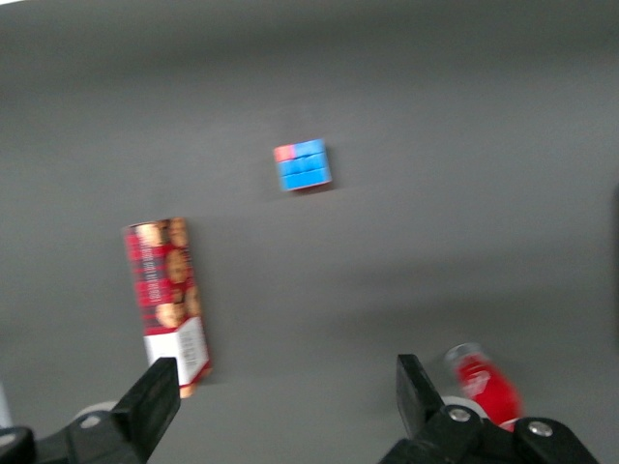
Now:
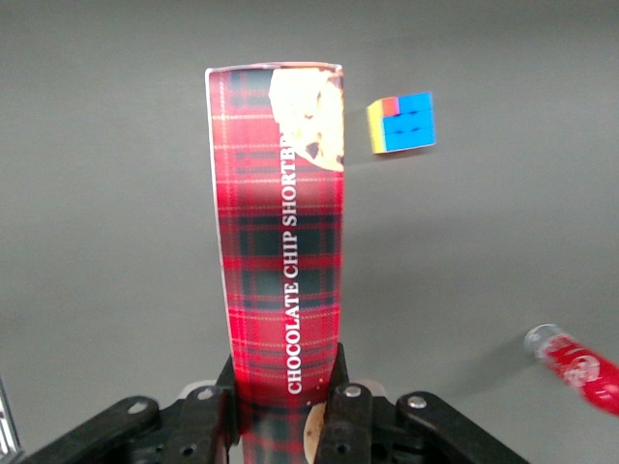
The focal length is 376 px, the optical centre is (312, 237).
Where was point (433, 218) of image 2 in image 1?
[345, 245]
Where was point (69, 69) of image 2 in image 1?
[50, 135]
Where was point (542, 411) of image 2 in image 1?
hidden
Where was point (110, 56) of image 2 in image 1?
[79, 123]
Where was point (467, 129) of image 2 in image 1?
[368, 165]
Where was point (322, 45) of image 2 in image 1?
[239, 104]
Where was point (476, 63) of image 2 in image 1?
[371, 109]
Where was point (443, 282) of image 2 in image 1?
[359, 302]
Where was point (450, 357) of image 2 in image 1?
[371, 372]
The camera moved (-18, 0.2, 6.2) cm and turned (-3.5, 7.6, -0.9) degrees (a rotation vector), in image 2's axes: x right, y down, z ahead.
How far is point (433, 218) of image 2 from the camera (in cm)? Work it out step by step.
Match in image 1: (345, 245)
Lens distortion: small
Corrected for the turn = (345, 245) rotated by (3.5, -7.6, 0.9) degrees = (295, 222)
Disparity in x = 295 - 433 = -138 px
Pixels from centre = 295 - 312 = -17 px
Depth = (focal length * move right - pixels from centre * move ahead) / disparity = (376 * (-18) - (-17) * 6.2) / (-138) = (-6768 - (-105.4)) / (-138) = -6662.6 / (-138) = 48.3 cm
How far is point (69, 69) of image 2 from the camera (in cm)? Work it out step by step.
Match in image 1: (50, 135)
Lens distortion: small
Corrected for the turn = (50, 135) rotated by (3.5, -7.6, 0.9) degrees = (-37, 92)
Disparity in x = -37 - 69 = -106 px
Pixels from centre = -37 - 312 = -349 px
Depth = (focal length * move right - pixels from centre * move ahead) / disparity = (376 * (-18) - (-349) * 6.2) / (-106) = (-6768 - (-2163.8)) / (-106) = -4604.2 / (-106) = 43.4 cm
